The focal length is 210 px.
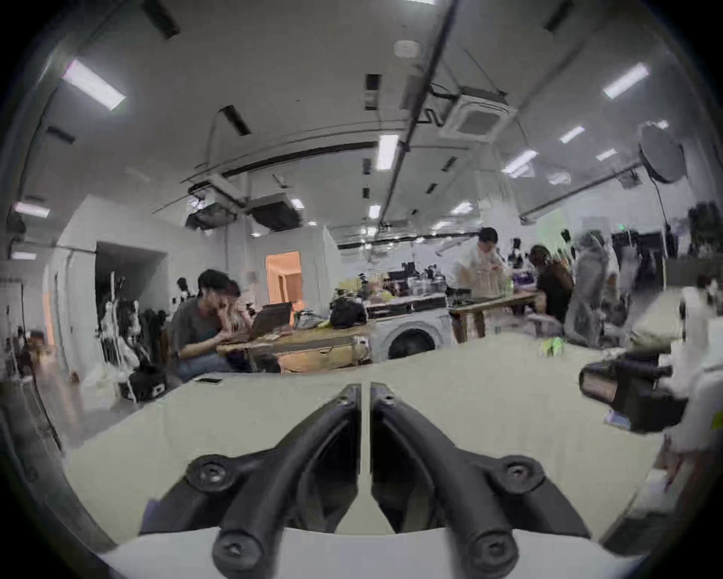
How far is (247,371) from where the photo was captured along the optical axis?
135.3cm

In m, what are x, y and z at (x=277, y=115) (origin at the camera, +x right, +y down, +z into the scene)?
(-2.004, -4.131, 3.725)

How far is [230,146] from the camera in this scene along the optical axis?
14.024 ft

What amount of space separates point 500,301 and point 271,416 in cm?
162.8

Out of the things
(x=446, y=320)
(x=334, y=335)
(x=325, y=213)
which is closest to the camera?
(x=334, y=335)

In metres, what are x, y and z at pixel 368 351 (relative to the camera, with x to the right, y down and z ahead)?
(0.049, 0.434, 1.471)

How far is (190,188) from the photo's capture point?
11.328ft

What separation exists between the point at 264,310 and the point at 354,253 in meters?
7.334

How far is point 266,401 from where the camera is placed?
74.0cm

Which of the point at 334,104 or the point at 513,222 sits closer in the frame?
the point at 334,104

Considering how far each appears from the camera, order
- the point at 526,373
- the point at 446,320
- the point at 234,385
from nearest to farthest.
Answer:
1. the point at 526,373
2. the point at 234,385
3. the point at 446,320

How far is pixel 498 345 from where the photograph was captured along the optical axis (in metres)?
0.998

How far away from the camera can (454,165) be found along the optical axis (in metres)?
6.878

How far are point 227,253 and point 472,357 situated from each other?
6609mm

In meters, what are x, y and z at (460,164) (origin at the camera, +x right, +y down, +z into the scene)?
(3.717, -4.748, 6.670)

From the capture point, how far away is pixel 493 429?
0.406m

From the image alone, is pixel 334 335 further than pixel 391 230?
No

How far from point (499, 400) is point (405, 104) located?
5924mm

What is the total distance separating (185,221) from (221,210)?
4.106 feet

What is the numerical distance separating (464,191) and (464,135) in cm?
477.5

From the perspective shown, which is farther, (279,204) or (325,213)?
(325,213)

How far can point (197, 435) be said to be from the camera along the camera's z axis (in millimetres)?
441

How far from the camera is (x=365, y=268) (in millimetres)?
8524
